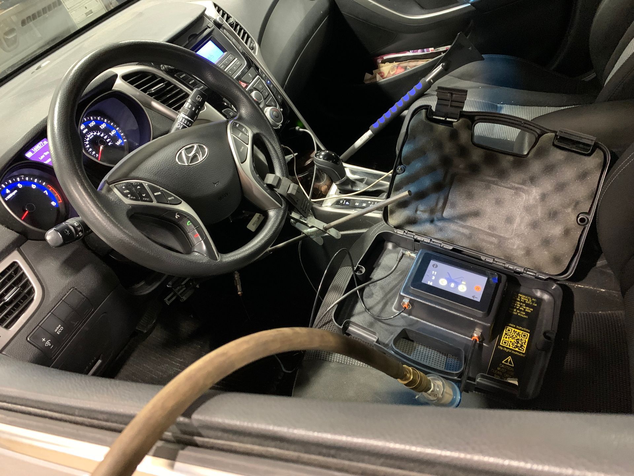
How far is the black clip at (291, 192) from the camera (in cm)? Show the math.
Endpoints: (266, 174), (312, 214)
Physical size ≈ 14.1 cm
Size in the image = √((312 − 266)² + (214 − 174)²) = 61 px
Focal length ≈ 370 px
Depth = focal length × physical size ÷ size in the image = 370 × 14.1 ÷ 61 = 85.5 cm
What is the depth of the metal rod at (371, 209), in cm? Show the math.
Endpoints: (323, 228), (411, 192)
Physical size ≈ 23.0 cm
Size in the image = √((411 − 323)² + (228 − 192)²) = 95 px
Depth = focal length × physical size ÷ size in the image = 370 × 23.0 ÷ 95 = 89.6 cm
